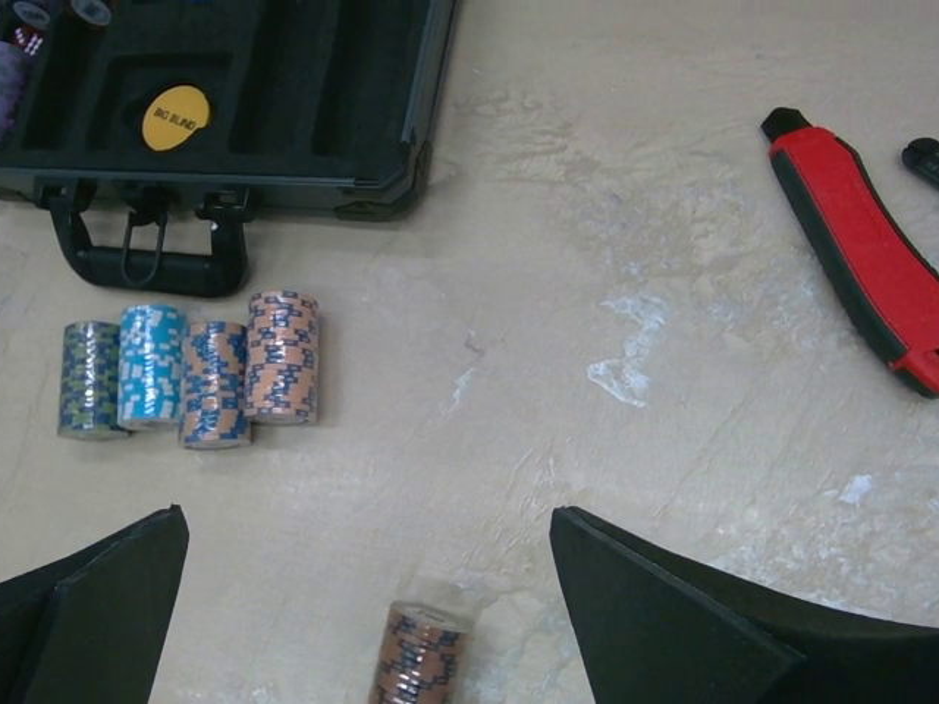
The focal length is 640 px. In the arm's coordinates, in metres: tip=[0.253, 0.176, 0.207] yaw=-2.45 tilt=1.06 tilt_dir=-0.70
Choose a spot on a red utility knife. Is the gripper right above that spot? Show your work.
Red utility knife: at (875, 250)
Going straight down, the gripper lands at: (484, 538)
Gap right in the image ≈ 0.190 m
Gap up in the image ≈ 0.124 m
Image right, in the arm's axes = (cos(yaw), sin(yaw)) = (cos(-2.45), sin(-2.45)) = (-0.770, -0.638)
Image up, in the arm's axes = (-sin(yaw), cos(yaw)) = (0.638, -0.770)
Move = gap right × image right + gap up × image up = 0.190 × (-0.770, -0.638) + 0.124 × (0.638, -0.770) = (-0.067, -0.217) m
New position = tip + move = (0.253, 0.176) + (-0.067, -0.217) = (0.186, -0.041) m
Distance to move = √((-0.067)² + (-0.217)²) = 0.227 m
Lined up (within 0.02 m)? 0.227 ≥ 0.02, so no
